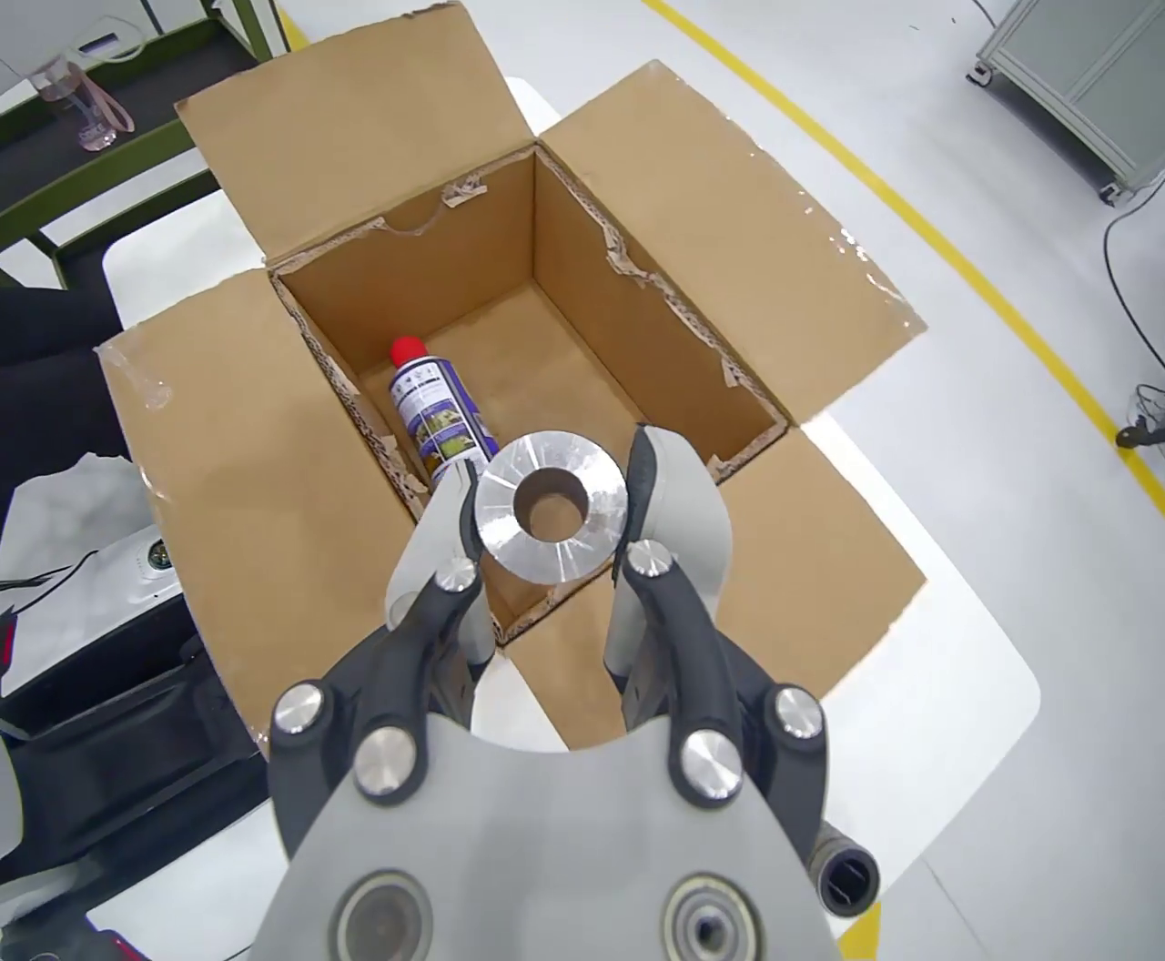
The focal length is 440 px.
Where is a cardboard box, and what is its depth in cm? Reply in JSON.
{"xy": [621, 268], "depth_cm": 32.9}
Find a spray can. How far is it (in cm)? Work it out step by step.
Pixel: (442, 419)
Opposite edges: (404, 423), (467, 393)
Apparent size = sqrt((467 - 404)^2 + (423 - 393)^2) = 70 px
Actual size ≈ 5.9 cm
Depth = focal length * actual size / apparent size = 440 * 5.9 / 70 = 37.1 cm
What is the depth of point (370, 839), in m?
0.050
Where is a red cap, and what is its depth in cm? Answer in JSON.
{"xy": [406, 348], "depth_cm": 39.6}
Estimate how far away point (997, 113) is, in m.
1.718
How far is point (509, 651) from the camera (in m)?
0.233
